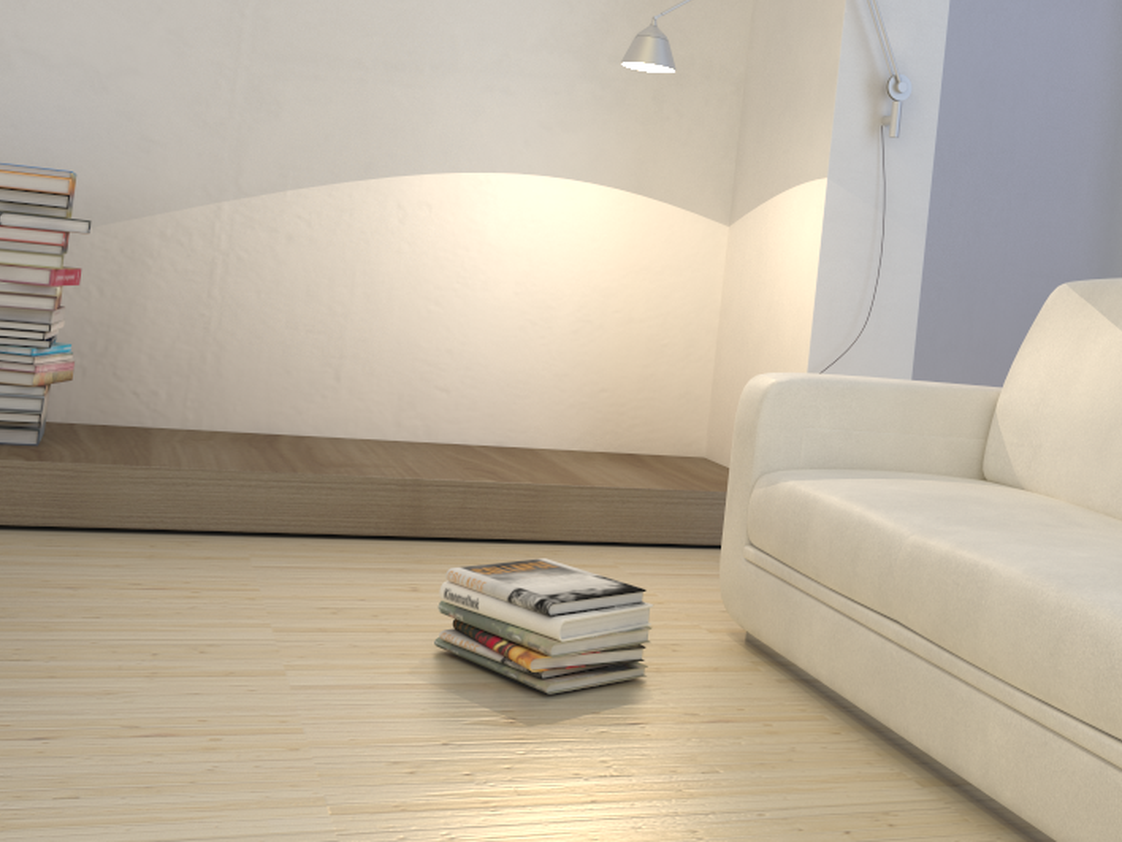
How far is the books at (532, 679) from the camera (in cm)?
263.5
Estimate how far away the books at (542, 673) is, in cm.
264.0
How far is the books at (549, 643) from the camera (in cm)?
263.8
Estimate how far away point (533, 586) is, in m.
2.631
